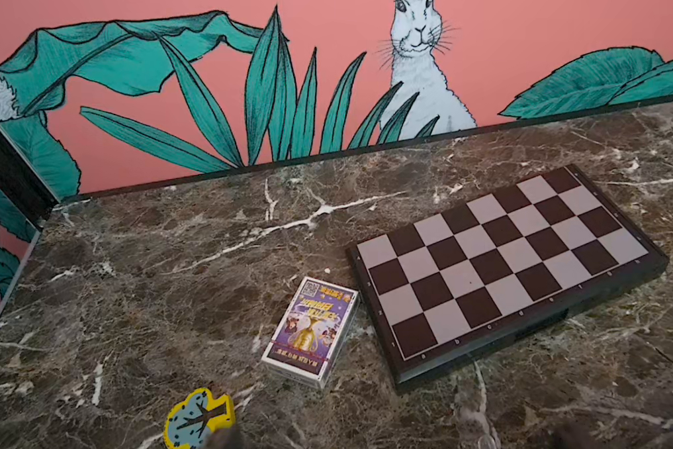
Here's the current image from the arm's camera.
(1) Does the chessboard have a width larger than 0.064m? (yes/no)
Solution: Yes
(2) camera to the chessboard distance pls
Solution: 0.424m
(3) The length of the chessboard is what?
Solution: 0.278m
